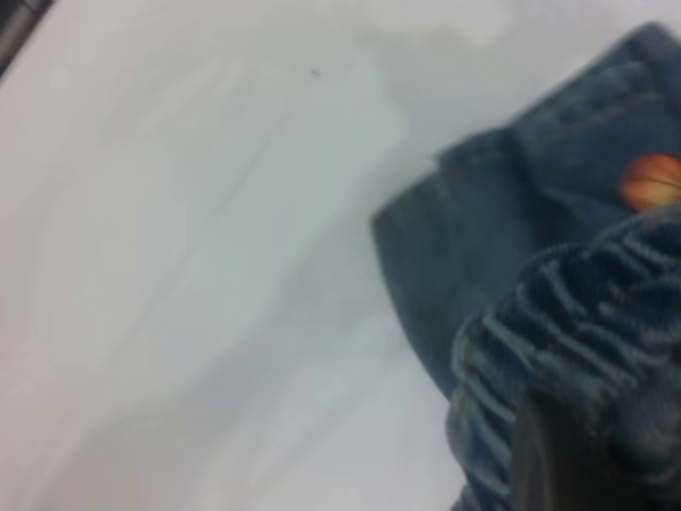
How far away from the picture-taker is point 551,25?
0.366 m

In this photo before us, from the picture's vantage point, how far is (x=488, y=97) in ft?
1.222

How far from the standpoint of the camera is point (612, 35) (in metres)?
0.344

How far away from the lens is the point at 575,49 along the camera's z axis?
353 millimetres

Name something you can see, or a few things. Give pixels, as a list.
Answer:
- gathered waistband [575, 319]
- leg [500, 213]

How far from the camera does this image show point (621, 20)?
34.5 centimetres

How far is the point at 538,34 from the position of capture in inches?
14.48

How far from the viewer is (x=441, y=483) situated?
32.9 cm
